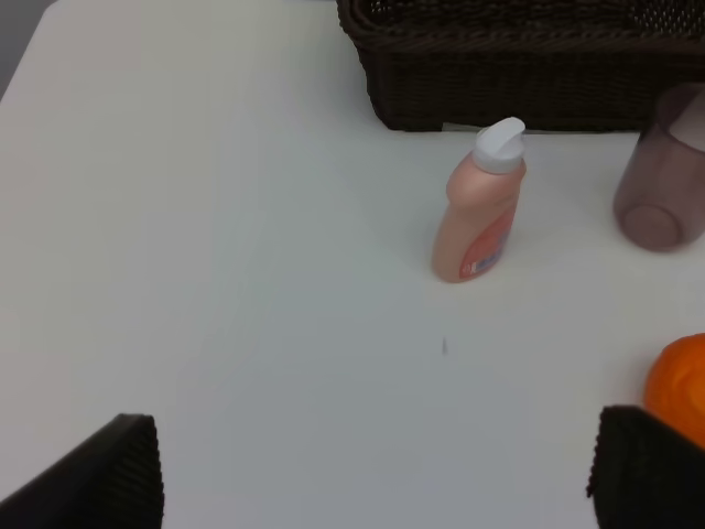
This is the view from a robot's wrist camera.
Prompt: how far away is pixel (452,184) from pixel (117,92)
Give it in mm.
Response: 337 millimeters

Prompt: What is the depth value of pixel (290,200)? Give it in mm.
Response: 514 millimeters

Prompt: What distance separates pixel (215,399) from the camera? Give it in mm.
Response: 406 millimeters

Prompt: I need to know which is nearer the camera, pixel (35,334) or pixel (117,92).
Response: pixel (35,334)

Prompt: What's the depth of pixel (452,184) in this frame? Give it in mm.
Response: 412 millimeters

